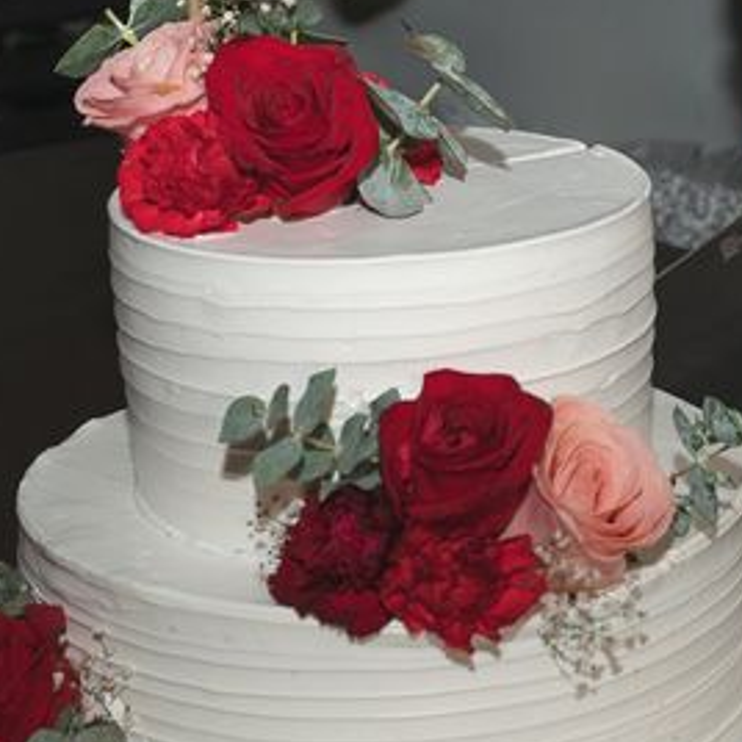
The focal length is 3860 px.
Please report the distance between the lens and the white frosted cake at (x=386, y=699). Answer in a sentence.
It's roughly 140 cm from the lens.
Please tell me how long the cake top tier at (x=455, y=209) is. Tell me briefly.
Maybe 20 cm.
